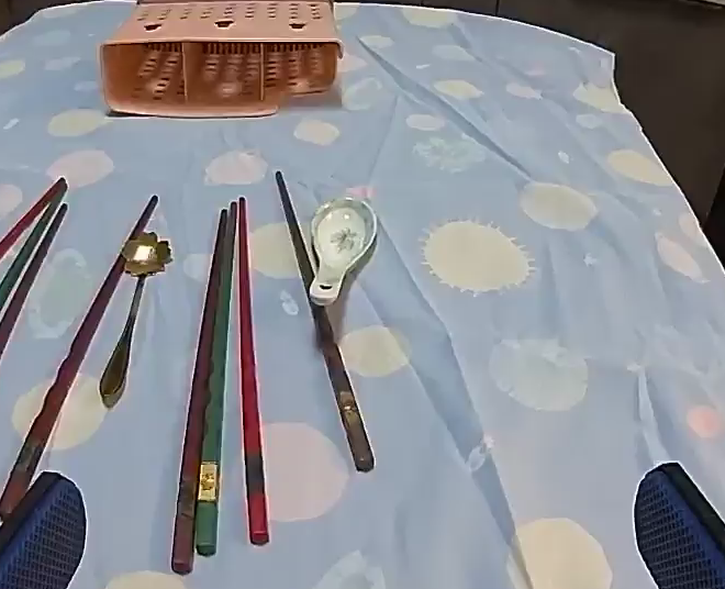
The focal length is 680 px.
Next, the distance between the spot at <416, 396> and the spot at <345, 423>. (Unit: centimetres) around 4 centimeters
Straight-line distance, the spot at <532, 188> to the spot at <236, 409>? (Unit: centimetres) around 27 centimeters
For this image, determine the depth of the spot at <350, 36>. (Unit: centimetres) around 68 centimeters
Find the distance between the spot at <51, 297> and the camera. (Unit: centimetres) around 34 centimeters
How far does the spot at <532, 188> lie from the point of view of this shot? (Unit: centimetres) around 46 centimeters
Where along the depth axis is the spot at <416, 396>, counting from the camera? (Unit: centimetres) around 31 centimeters
